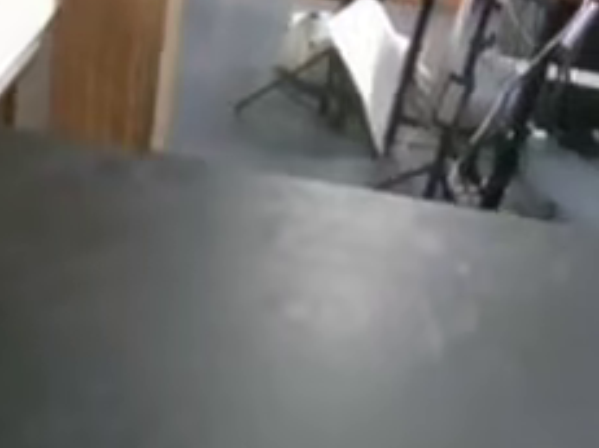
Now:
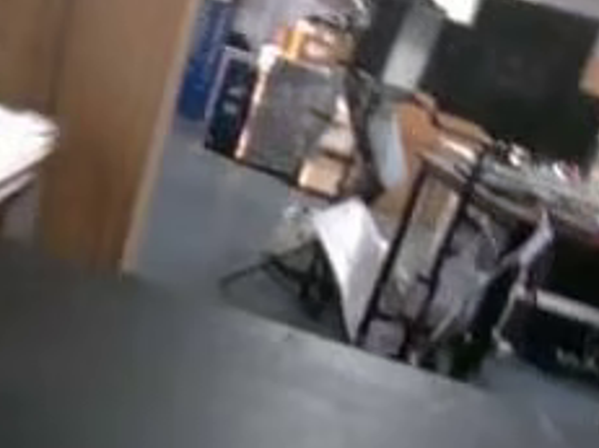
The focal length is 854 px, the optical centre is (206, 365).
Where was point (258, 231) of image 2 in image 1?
[265, 45]
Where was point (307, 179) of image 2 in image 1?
out of view
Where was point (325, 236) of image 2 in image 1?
[340, 42]
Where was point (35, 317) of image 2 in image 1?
[111, 235]
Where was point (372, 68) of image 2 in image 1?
out of view
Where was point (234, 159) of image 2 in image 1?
out of view
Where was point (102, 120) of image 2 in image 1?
out of view
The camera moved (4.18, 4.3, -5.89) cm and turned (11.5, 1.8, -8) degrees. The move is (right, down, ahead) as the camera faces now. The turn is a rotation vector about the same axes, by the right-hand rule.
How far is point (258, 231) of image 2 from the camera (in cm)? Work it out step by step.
In image 1: (265, 45)
Lens distortion: small
Corrected for the turn = (265, 45) rotated by (-11.5, -1.8, 8) degrees = (266, 238)
Disparity in x = 266 − 258 = 8 px, too small to triangulate
Depth by eye ≈ 449.0 cm
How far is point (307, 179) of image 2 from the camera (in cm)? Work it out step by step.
In image 1: out of view, so can't triangulate
Depth by eye ≈ 607.7 cm
